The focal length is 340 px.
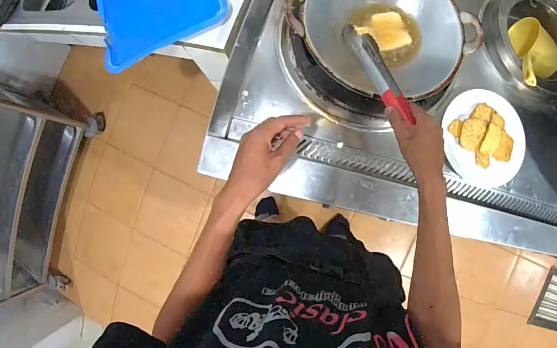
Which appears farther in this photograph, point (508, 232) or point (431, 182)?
point (508, 232)

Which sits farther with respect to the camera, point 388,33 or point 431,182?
point 388,33

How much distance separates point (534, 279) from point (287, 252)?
1613mm

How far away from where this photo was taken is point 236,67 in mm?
672

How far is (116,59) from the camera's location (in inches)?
28.86

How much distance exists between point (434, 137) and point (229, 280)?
34.2 centimetres

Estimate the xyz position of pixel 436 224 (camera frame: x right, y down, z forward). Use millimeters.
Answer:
(205, 66, 407)

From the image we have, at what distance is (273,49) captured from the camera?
0.700m

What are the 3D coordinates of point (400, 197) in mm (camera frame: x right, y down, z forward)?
(238, 46, 635)

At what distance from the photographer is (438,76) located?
601mm

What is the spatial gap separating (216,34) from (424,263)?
0.651 metres

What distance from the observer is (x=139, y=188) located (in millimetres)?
1447

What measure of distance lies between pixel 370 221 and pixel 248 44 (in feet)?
3.018

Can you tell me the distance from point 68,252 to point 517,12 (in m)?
2.050

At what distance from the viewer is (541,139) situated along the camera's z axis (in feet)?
2.263

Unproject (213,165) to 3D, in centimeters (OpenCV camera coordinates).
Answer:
(-12.7, -1.6, 65.6)

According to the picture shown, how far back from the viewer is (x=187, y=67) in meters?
1.473

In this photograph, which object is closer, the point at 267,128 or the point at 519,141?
the point at 267,128

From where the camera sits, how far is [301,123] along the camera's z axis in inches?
19.45

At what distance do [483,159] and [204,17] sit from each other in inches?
28.39

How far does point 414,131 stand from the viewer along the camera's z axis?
0.451 m
